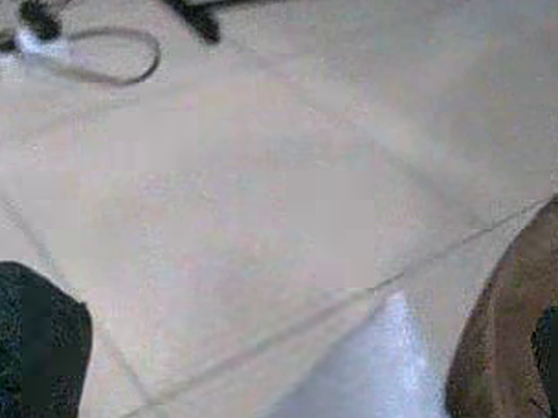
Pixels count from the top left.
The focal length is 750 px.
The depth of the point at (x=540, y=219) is 0.543 metres.
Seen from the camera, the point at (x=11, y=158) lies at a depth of 1.087 metres.
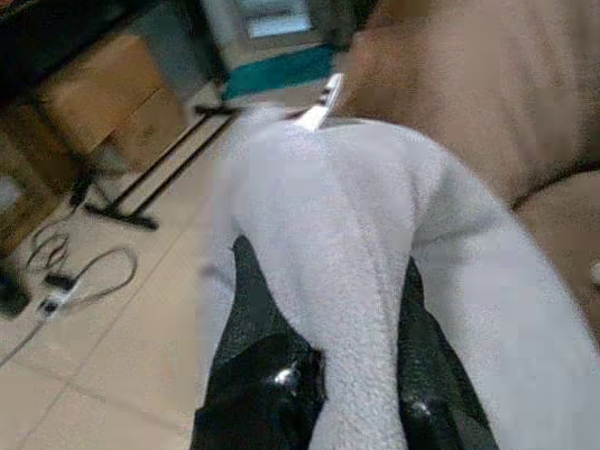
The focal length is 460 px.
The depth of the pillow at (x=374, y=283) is 0.060 metres.
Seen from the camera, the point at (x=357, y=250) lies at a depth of 0.061 metres.
